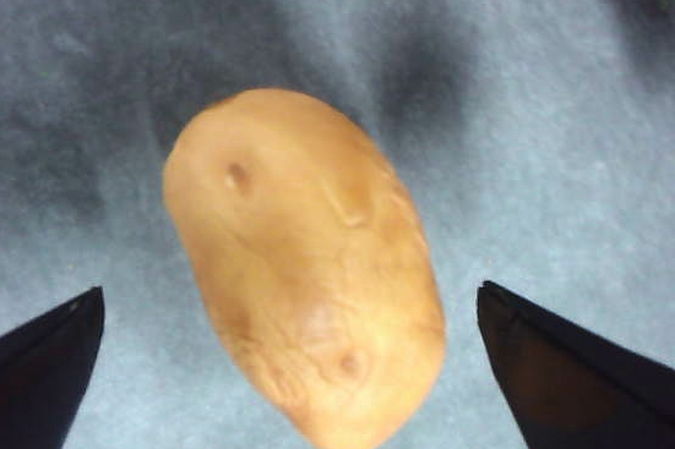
[request] To pick up the potato, how wide is it across?
1: 9.8 cm
2: 32.1 cm
3: 17.8 cm
4: 5.4 cm
[reply] 4
[request] Please tell me how long the potato is.
1: 4.0 cm
2: 8.7 cm
3: 1.8 cm
[reply] 2
[request] In this picture, how far from the camera is the potato?
1: 11.5 cm
2: 5.3 cm
[reply] 1
